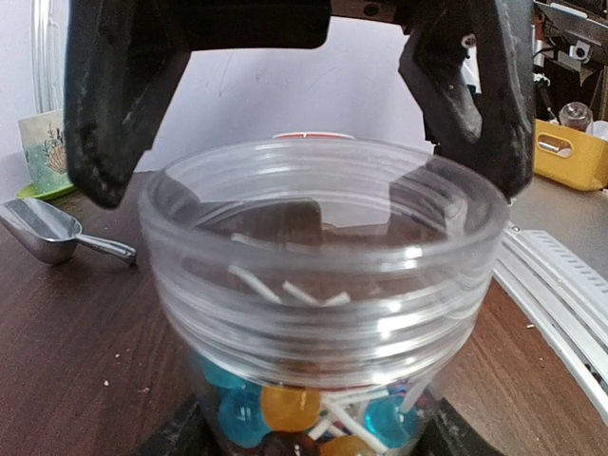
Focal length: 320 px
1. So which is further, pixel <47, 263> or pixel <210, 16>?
pixel <47, 263>
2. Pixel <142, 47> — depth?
about 77 mm
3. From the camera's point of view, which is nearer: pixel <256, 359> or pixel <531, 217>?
pixel <256, 359>
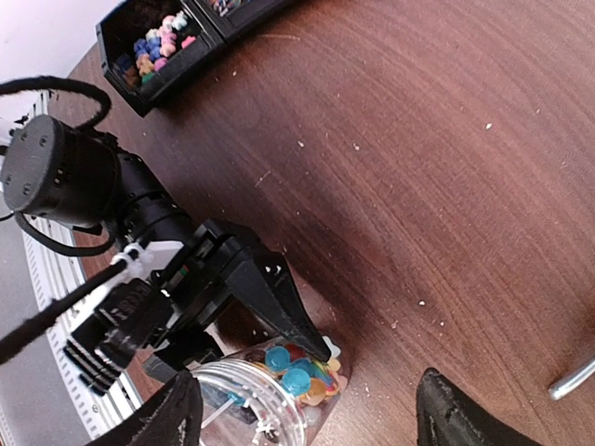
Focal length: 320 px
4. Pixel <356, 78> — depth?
about 261 mm
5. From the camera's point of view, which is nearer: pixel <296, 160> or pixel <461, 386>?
pixel <461, 386>
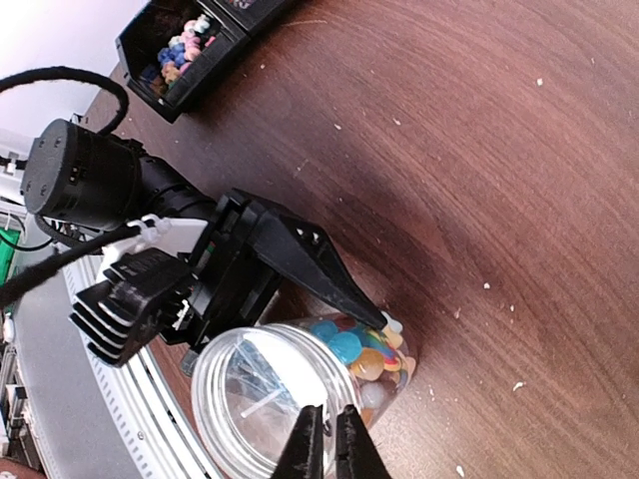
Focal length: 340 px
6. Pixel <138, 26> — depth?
about 340 mm
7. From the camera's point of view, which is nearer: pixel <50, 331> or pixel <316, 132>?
pixel <316, 132>
